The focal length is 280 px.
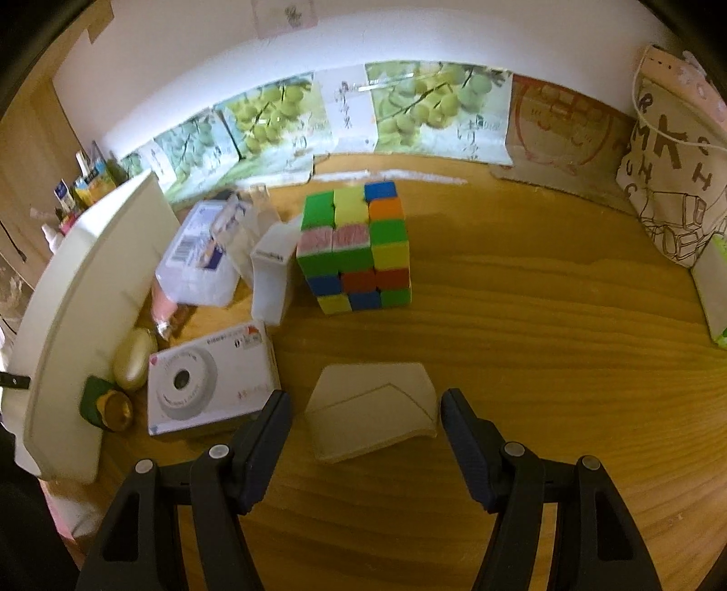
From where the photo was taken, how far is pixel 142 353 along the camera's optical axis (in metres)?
0.166

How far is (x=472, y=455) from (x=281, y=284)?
122 millimetres

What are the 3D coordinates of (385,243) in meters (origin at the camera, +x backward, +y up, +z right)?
(-0.126, 0.036, 0.008)

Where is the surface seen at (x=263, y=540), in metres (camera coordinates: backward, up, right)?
(-0.110, -0.119, -0.057)

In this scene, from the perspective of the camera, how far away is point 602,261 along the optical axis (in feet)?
0.552

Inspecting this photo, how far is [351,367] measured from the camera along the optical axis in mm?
133

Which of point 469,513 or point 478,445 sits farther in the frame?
point 469,513

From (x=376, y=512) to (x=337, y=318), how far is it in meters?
0.114

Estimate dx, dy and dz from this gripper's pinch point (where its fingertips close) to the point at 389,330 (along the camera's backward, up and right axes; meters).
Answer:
(-0.035, 0.031, 0.011)

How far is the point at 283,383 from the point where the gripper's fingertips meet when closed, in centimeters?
5.8

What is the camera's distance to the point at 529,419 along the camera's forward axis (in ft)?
0.414

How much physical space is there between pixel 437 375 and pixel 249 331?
0.110 metres

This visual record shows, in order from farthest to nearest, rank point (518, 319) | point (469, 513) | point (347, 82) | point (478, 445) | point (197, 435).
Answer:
point (347, 82), point (518, 319), point (197, 435), point (469, 513), point (478, 445)

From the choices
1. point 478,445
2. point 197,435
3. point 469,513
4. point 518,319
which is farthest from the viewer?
point 518,319

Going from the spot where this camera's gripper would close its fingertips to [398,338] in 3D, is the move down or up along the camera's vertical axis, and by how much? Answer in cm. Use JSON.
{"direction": "up", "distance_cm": 2.7}

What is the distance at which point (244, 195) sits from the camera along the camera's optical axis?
17.0cm

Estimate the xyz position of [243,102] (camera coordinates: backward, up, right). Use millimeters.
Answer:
(-257, 289, -165)

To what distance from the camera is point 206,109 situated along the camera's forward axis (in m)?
0.260

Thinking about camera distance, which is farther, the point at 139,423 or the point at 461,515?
the point at 139,423

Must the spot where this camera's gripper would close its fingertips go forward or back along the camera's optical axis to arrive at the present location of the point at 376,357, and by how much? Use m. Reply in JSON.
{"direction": "forward", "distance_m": 0.028}

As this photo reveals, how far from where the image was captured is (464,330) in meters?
0.158

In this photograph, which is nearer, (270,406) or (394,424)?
(270,406)

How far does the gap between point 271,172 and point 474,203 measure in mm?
238

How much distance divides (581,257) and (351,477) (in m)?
0.226

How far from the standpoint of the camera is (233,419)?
0.130 metres

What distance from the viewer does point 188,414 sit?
4.92 inches

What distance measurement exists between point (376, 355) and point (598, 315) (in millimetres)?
158
